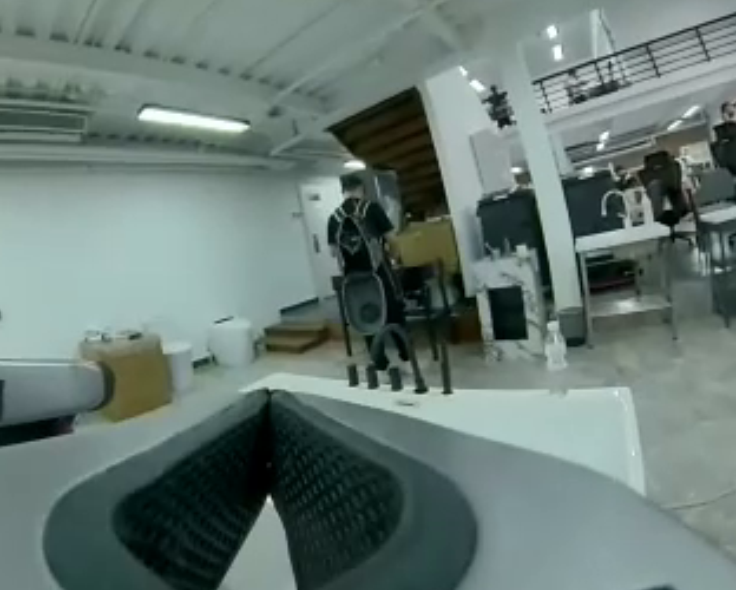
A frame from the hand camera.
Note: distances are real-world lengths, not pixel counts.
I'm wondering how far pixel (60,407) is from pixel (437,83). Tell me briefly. The 3D distance between pixel (437,83) and pixel (60,407) comes to 439 cm.
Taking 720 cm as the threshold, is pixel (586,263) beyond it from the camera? nope
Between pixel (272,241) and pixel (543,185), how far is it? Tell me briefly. The estimated distance from pixel (272,241) to pixel (543,185) is 359 cm.
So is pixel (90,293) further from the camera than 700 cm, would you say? nope
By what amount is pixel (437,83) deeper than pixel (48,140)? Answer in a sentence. Taking pixel (48,140) as the reference, pixel (437,83) is farther away by 152 cm.
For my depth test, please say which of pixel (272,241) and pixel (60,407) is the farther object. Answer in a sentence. Between pixel (272,241) and pixel (60,407), the object deeper in the scene is pixel (272,241).
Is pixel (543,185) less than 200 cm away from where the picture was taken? nope
